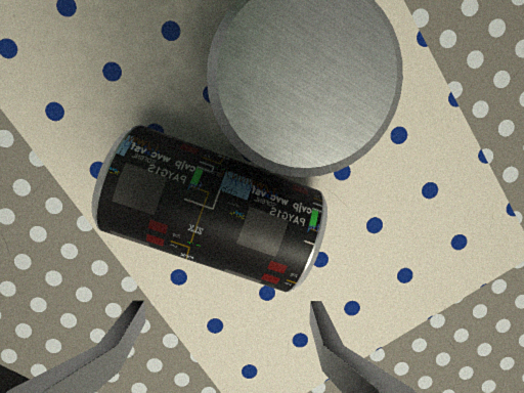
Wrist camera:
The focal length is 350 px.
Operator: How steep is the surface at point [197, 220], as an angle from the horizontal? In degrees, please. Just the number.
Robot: 1
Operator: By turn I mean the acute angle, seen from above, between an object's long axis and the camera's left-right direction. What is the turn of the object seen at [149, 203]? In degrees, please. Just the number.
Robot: 20
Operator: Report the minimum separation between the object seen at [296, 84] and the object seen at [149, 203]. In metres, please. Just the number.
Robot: 0.006
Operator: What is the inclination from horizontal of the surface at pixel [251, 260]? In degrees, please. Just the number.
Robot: 23
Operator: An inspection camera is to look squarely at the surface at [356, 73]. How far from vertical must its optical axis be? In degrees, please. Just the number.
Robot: 0
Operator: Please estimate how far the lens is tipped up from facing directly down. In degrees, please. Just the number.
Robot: 10
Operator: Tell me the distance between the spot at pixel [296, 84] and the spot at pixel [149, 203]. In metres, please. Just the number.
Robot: 0.096
